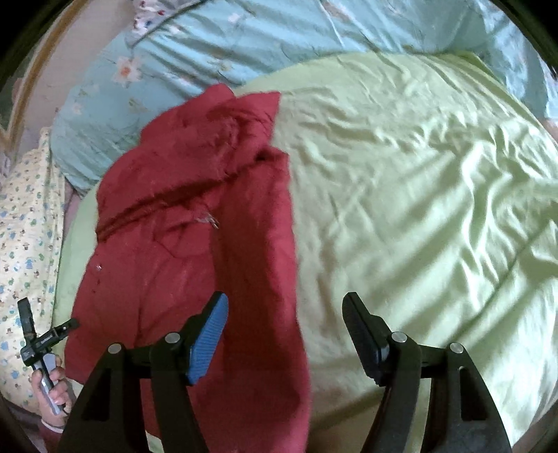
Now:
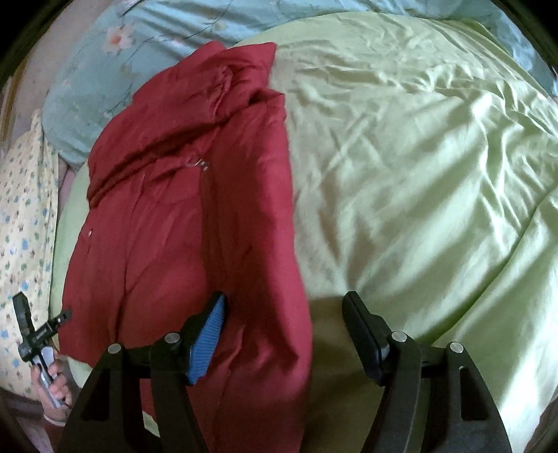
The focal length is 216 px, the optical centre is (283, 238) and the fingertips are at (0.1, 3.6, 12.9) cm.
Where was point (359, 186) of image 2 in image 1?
[352, 256]
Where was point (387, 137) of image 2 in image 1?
[381, 204]
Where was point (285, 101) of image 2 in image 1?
[289, 161]
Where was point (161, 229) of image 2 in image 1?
[176, 279]
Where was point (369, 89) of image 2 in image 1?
[367, 149]
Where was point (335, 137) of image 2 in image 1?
[333, 203]
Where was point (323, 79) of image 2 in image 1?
[324, 135]
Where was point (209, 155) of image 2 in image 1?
[218, 213]
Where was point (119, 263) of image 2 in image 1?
[133, 302]
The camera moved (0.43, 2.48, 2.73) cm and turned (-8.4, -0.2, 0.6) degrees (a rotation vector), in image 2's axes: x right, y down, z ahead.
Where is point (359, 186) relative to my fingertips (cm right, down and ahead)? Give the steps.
Match in image 1: (352, 256)
Lens distortion: too large to triangulate
Depth by eye ≈ 13.9 cm
Right of the camera ≈ 5.2 cm
Down from the camera ≈ -3.6 cm
Offset = (right, down, depth) − fingertips = (5.2, -3.6, 13.9) − (0.1, 3.6, 12.9) = (5.1, -7.2, 1.0) cm
If I closed now, would that point be between the fingertips? no
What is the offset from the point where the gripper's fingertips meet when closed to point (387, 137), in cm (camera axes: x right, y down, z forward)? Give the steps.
Match in image 1: (381, 204)
Lens distortion: too large to triangulate
Depth by eye ≈ 14.6 cm
Right of the camera ≈ 8.5 cm
Down from the camera ≈ -8.2 cm
Offset = (right, down, depth) − fingertips = (8.5, -8.2, 14.6) − (0.1, 3.6, 12.9) = (8.4, -11.8, 1.7) cm
If I closed now, would that point be between the fingertips? no
